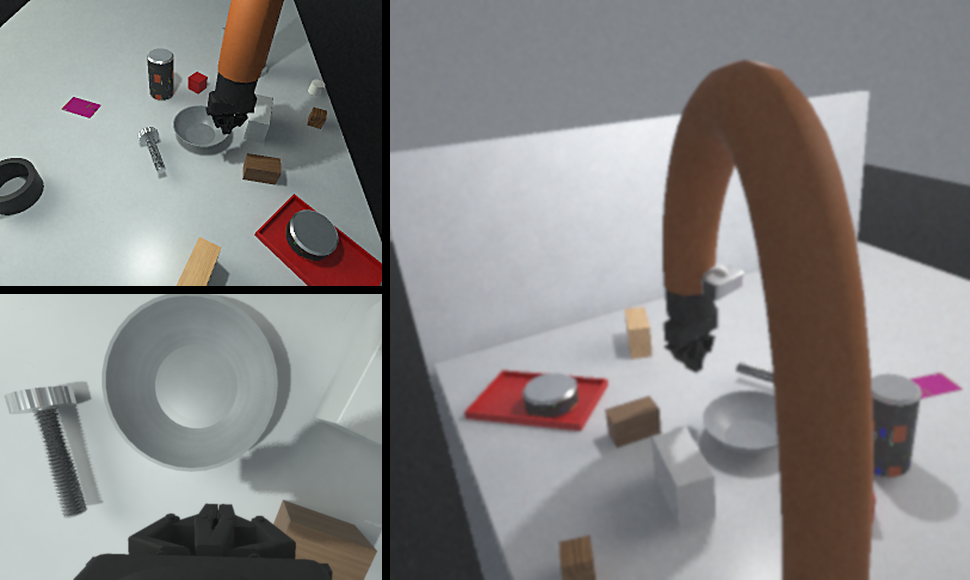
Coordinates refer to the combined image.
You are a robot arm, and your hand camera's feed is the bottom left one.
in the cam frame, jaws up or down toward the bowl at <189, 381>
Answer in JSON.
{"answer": "up"}

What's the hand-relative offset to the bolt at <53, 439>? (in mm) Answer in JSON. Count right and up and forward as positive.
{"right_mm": -143, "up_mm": 38, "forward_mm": 72}

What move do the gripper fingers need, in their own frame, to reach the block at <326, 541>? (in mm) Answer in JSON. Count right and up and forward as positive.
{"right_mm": 80, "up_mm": -38, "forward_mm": 52}

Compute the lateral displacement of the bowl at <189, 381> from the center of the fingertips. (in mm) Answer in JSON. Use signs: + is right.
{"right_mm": -31}

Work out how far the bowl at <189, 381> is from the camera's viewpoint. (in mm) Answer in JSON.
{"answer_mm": 238}

